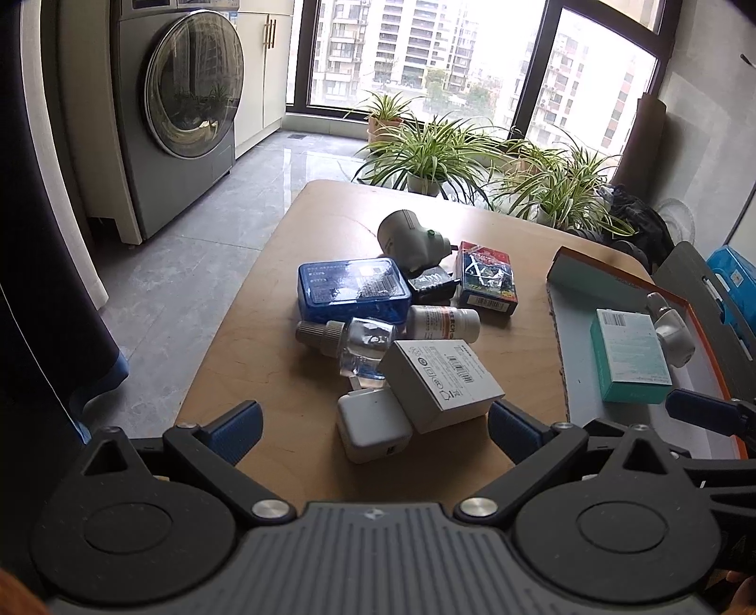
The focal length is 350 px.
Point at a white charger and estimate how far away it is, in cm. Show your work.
Position in the image: (373, 428)
Edges: (362, 389), (384, 457)
Size in the image = √((384 - 362)² + (457 - 389)²) = 71 px
Actual size ≈ 4.4 cm
Depth = focal length · actual size / size in the image = 350 · 4.4 / 71 = 21.7 cm
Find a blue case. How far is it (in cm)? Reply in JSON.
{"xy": [352, 289], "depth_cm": 27.9}
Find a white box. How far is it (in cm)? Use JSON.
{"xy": [442, 383], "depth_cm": 21.2}
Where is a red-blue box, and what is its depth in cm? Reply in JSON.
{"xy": [487, 279], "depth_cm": 33.8}
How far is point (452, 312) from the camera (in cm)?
27.7
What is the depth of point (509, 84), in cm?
143.3
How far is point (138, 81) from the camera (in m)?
0.57
